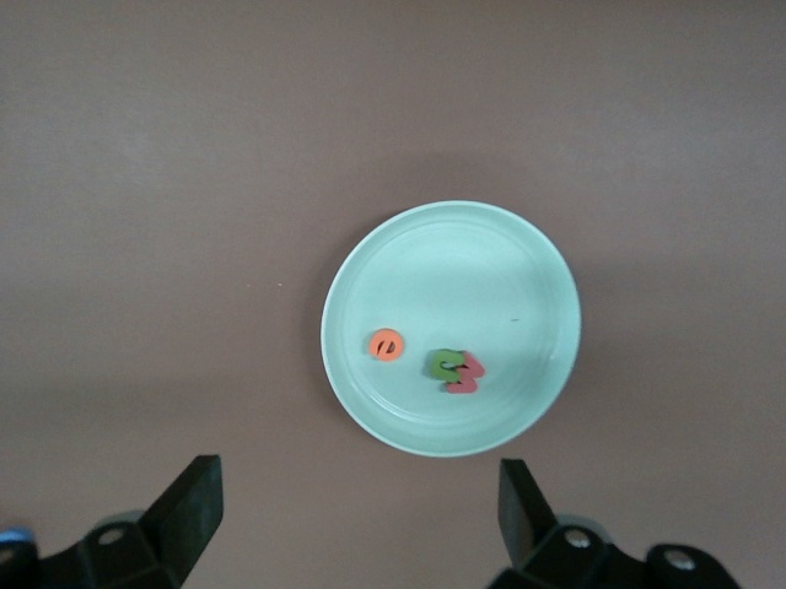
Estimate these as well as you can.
Right now, the green plate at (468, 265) is 230 mm from the gripper tips.
